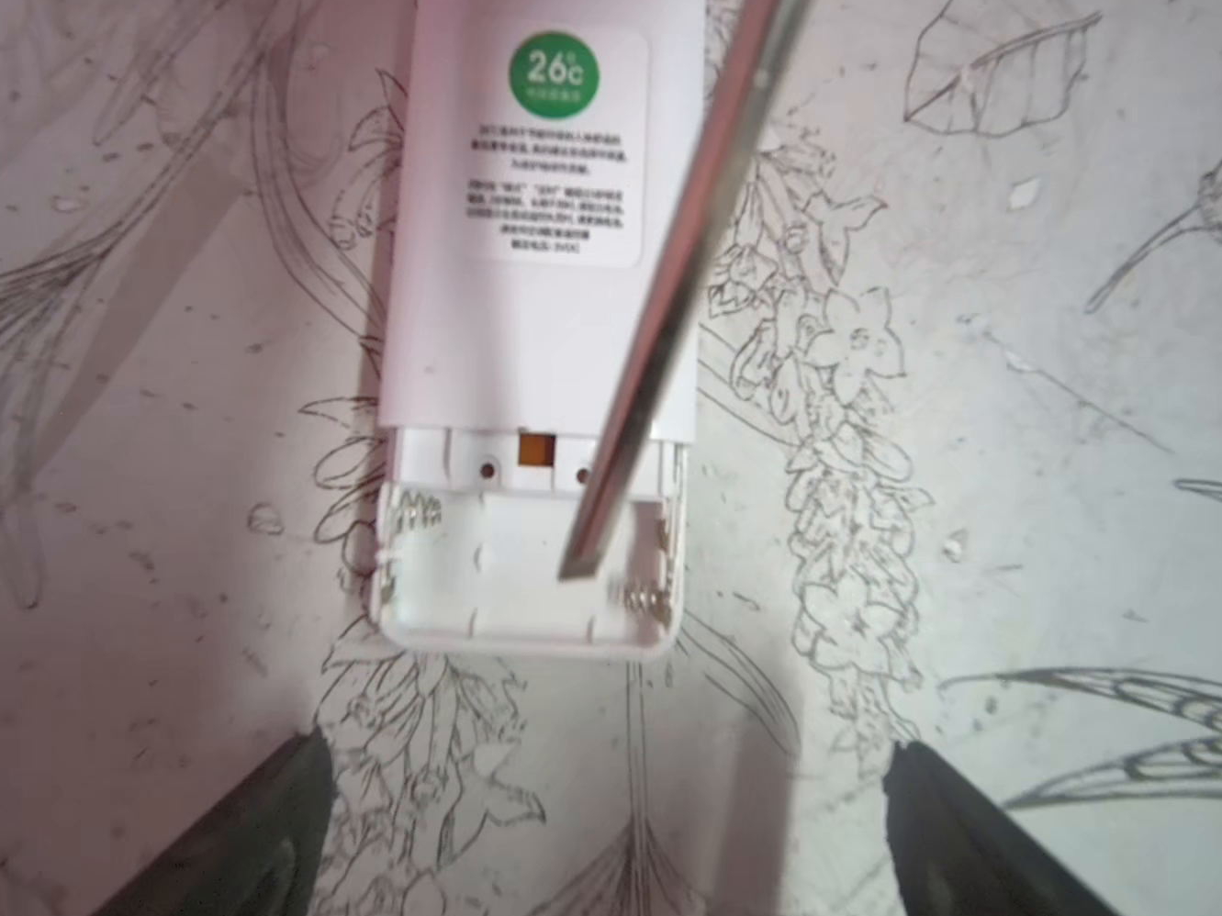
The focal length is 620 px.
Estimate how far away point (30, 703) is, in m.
0.109
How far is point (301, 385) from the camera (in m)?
0.118
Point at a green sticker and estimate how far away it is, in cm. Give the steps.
Location: (556, 76)
Edge pixels: (510, 75), (599, 75)
Size in the image = 599 - 510 = 89 px
Real size ~ 1.5 cm
Distance = focal length * real size / size in the image = 620 * 1.5 / 89 = 10.4 cm
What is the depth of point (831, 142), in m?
0.129
